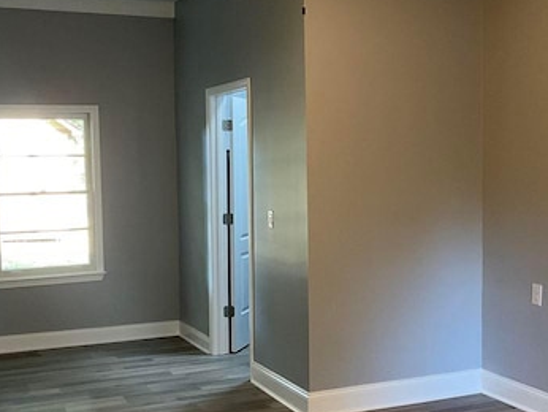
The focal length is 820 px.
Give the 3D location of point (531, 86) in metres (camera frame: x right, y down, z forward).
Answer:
(1.46, -0.68, 4.69)

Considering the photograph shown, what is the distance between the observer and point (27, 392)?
213 inches

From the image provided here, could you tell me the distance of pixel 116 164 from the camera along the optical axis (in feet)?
22.6

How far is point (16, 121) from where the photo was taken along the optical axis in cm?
658

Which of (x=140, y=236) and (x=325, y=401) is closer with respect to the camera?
(x=325, y=401)

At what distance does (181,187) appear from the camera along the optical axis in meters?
6.99

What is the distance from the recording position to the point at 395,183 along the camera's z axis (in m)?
4.87

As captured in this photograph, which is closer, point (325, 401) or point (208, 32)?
point (325, 401)

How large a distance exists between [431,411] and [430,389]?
0.22 m

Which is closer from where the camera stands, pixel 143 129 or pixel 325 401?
pixel 325 401

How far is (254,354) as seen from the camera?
5.51m

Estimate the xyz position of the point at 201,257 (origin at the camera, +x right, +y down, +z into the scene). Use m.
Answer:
(-0.57, 0.41, 6.53)

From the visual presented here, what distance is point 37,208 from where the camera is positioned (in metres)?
6.69

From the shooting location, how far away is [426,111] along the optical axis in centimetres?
493

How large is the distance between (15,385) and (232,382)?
1.48 m

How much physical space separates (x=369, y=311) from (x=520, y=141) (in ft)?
4.33

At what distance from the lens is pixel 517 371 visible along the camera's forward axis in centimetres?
491

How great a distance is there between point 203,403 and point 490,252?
200 centimetres

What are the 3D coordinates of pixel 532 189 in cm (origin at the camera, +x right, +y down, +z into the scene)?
(148, -9, 470)

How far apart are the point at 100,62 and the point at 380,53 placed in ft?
9.40

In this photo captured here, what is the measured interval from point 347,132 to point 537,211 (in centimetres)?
117
